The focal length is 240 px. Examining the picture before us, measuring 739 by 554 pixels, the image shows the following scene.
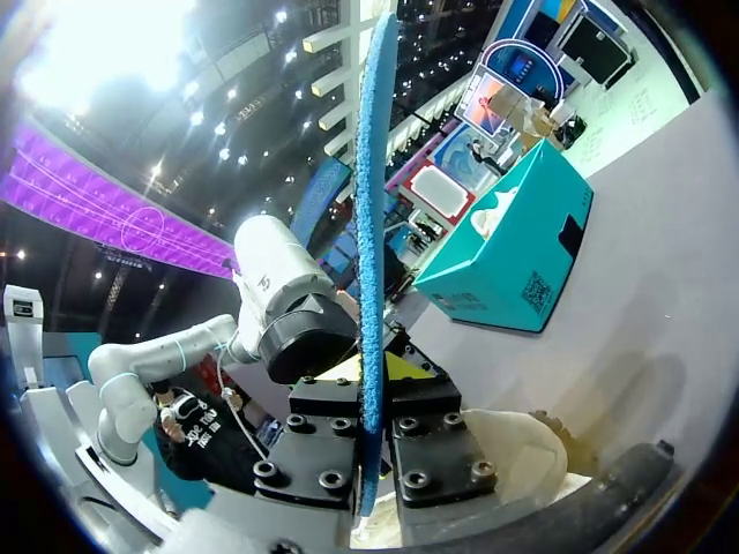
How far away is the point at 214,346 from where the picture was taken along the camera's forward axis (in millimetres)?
522

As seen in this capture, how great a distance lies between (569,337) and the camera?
8.01 inches

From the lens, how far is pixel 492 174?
272.14 inches

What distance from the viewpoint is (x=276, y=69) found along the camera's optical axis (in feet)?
13.938

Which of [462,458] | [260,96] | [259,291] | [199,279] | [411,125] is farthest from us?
[411,125]

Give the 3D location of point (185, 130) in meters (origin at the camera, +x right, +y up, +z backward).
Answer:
(-4.336, 3.084, -3.688)

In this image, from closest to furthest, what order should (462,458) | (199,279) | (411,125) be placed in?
(462,458)
(199,279)
(411,125)

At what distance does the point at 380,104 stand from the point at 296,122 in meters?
7.727

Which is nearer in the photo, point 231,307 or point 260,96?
point 260,96

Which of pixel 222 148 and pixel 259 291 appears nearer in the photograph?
pixel 259 291

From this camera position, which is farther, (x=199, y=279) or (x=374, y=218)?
(x=199, y=279)

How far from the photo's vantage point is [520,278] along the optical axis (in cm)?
26.6

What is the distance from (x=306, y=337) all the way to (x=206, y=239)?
25.624 feet

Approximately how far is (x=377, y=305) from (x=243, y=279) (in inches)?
12.11

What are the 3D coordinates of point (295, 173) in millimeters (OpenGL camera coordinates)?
(-2713, 3131, -7619)

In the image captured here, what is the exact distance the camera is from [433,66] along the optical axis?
6.723m

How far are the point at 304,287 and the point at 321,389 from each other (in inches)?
7.32

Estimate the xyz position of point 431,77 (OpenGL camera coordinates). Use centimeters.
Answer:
(215.4, 716.0, -713.5)

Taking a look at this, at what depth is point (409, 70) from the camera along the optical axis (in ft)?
21.819

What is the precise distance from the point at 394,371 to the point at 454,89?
34.716 ft

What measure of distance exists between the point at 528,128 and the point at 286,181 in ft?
23.525

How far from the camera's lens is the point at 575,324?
20.6 centimetres

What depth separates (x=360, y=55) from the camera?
5.001 metres
